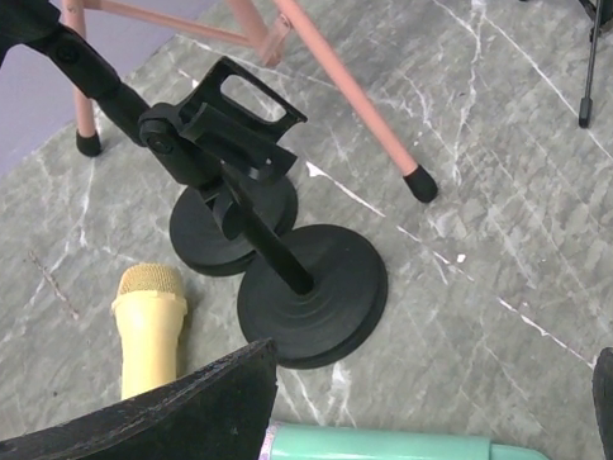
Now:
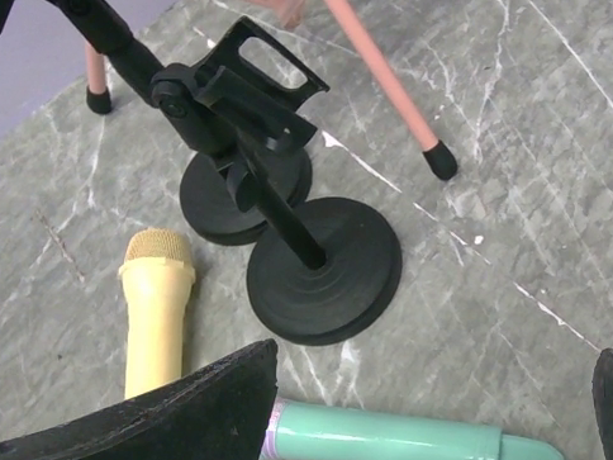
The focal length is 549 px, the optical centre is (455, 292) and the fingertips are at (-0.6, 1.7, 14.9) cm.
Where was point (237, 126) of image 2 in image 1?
[221, 159]
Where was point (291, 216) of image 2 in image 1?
[278, 243]
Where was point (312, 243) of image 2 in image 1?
[299, 270]
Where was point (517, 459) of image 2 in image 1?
out of view
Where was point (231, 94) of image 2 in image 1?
[214, 129]
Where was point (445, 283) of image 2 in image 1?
[430, 301]
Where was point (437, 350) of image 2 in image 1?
[425, 366]
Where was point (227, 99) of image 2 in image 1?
[210, 134]
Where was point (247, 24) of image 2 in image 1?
[227, 63]
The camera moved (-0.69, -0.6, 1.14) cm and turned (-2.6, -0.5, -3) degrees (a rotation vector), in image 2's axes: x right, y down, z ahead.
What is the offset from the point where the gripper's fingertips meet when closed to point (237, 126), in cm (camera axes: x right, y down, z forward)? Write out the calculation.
Same point in image 1: (221, 159)
Lens distortion: small
Corrected for the turn = (221, 159) rotated by (2.6, 0.5, 3) degrees = (232, 121)
Shift in x = 232 - 237 = -5 px, too small to triangulate
Depth by eye ~ 23.3 cm
Right of the camera ~ -9.4 cm
Down from the camera ~ -7.1 cm
From the fingertips = (right, down, depth) - fingertips = (-9.4, -7.1, 23.3) - (-0.6, 1.7, 14.9) = (-8.8, -8.8, 8.4) cm
Between the fingers? no
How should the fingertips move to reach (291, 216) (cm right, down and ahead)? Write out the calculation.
Same point in image 1: (278, 243)
Lens distortion: small
Corrected for the turn = (278, 243) rotated by (2.6, 0.5, 3) degrees = (286, 209)
Shift in y = 209 - 216 = -7 px, too small to triangulate
Depth by eye ~ 33.7 cm
Right of the camera = (x - centre x) * depth / focal length = (291 - 455) * 33.7 / 549 = -10.1 cm
Down from the camera = (y - centre y) * depth / focal length = (216 - 292) * 33.7 / 549 = -4.7 cm
From the fingertips = (right, down, depth) - fingertips = (-10.1, -4.7, 33.7) - (-0.6, 1.7, 14.9) = (-9.5, -6.4, 18.8) cm
Between the fingers? no
